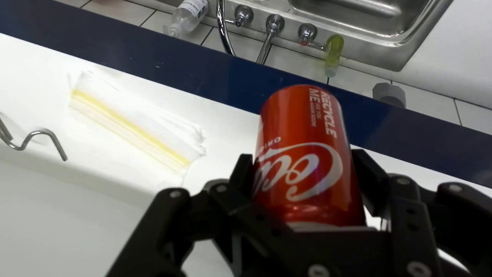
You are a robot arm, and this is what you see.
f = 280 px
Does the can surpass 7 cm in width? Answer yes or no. No.
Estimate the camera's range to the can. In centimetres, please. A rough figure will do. 16 cm.
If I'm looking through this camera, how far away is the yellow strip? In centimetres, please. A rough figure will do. 32 cm.
